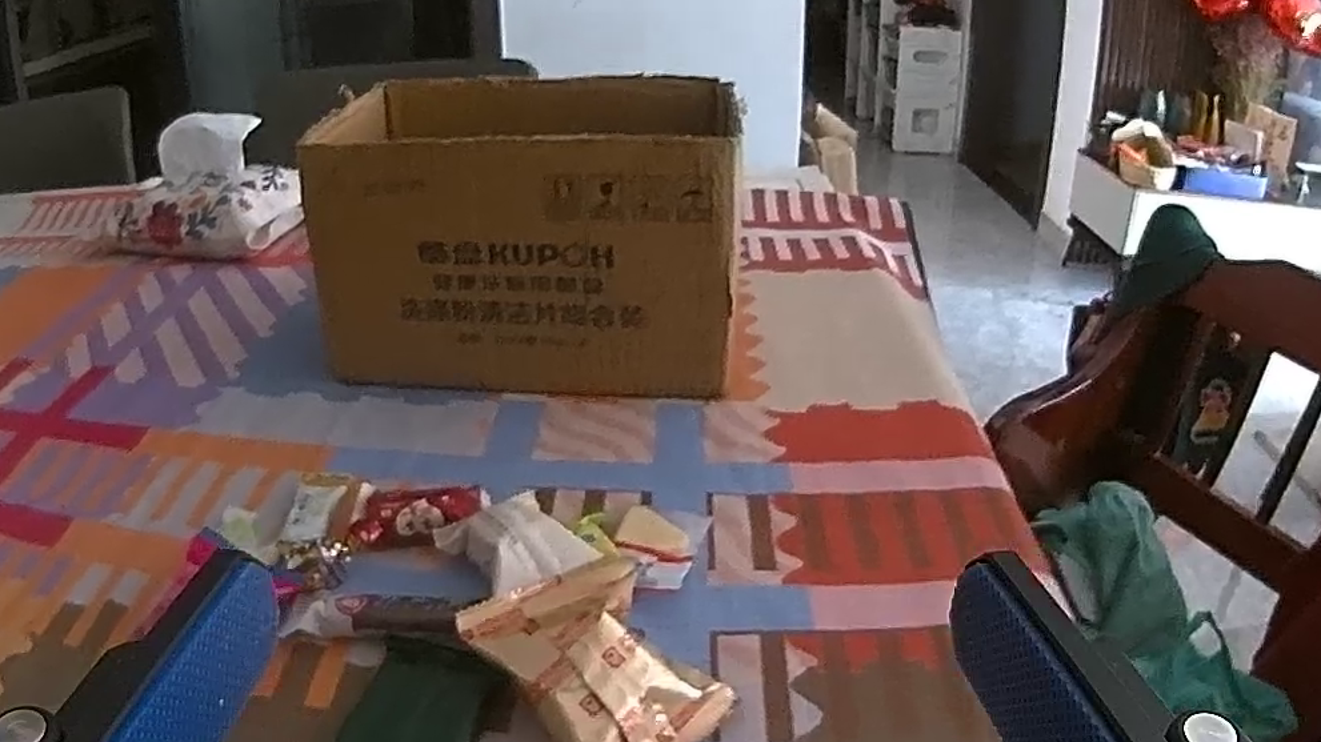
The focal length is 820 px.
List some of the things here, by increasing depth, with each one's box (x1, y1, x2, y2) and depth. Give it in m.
- red snack packet: [345, 486, 488, 552]; 0.343 m
- cardboard box: [297, 77, 740, 397]; 0.413 m
- cardboard box: [800, 104, 858, 194]; 1.652 m

